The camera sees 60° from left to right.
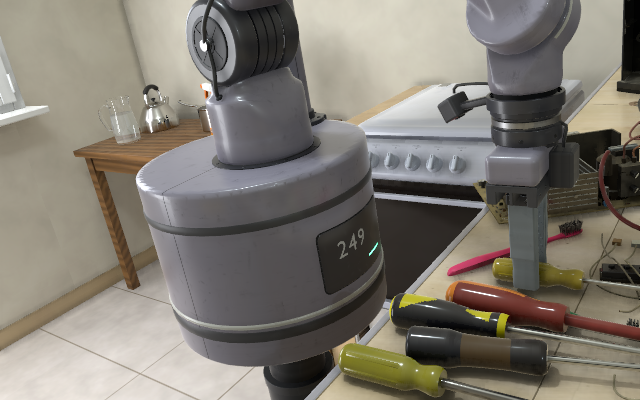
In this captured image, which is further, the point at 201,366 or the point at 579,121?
the point at 201,366

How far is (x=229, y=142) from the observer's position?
2.450ft

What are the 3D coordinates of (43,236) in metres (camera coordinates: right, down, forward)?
(-1.346, 0.178, 2.726)

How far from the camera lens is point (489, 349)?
18.42 inches

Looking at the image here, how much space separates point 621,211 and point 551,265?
0.21 meters

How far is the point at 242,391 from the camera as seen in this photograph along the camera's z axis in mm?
2052

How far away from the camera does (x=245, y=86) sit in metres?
0.72

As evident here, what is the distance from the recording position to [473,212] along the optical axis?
136.5cm

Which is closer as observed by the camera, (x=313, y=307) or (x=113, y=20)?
(x=313, y=307)

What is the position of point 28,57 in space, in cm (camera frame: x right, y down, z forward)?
(-135.1, -66.0, 259.4)

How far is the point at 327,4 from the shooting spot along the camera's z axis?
7.335ft

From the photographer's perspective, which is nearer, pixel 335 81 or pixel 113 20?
pixel 335 81

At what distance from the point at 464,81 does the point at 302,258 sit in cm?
150.5

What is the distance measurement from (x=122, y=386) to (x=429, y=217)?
1.47 metres

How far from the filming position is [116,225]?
9.312 ft

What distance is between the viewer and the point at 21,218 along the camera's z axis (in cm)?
263.4

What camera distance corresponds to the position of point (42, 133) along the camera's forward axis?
105.41 inches

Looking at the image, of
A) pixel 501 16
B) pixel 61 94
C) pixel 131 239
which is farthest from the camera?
pixel 131 239

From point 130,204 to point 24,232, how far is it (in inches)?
23.01

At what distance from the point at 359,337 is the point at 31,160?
1845 millimetres

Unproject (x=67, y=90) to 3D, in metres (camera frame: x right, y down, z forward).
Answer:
(-1.243, -0.539, 2.757)

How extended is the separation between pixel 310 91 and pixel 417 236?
3.806 ft

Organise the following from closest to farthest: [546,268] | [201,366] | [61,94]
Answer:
[546,268]
[201,366]
[61,94]
